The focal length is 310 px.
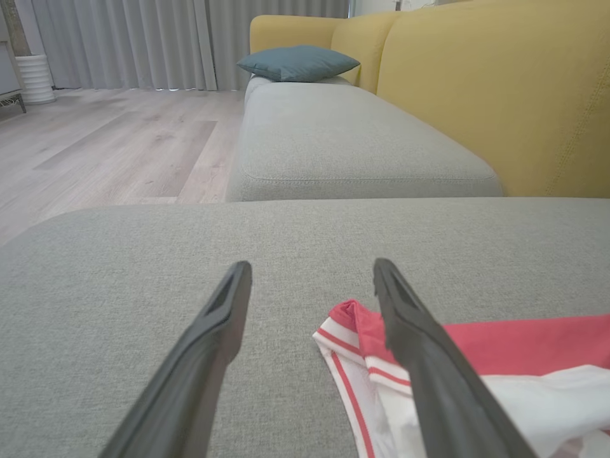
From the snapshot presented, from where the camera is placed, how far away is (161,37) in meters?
3.08

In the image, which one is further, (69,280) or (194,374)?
(69,280)

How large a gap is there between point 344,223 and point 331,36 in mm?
2599

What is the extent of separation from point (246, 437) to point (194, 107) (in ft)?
9.25

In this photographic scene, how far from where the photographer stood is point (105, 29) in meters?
3.00

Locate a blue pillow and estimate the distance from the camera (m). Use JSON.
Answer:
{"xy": [298, 61], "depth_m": 1.513}

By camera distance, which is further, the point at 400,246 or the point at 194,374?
the point at 400,246

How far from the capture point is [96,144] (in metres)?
1.72

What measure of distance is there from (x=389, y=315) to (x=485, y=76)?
2.816 feet

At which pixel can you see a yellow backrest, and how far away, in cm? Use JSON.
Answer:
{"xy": [539, 95], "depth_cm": 58.0}

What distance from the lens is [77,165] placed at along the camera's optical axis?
144.4 centimetres

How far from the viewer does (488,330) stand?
20.3cm

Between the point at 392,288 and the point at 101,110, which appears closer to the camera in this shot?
the point at 392,288

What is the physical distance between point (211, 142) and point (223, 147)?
0.12 meters

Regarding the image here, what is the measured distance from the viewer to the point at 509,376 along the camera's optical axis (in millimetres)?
163

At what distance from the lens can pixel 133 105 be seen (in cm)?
258.1

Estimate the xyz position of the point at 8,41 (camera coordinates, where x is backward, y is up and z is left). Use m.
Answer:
(-2.135, 1.318, 2.081)

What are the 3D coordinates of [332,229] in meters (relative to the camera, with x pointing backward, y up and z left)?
(-0.329, -0.001, -0.029)

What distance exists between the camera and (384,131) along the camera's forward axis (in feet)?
2.37
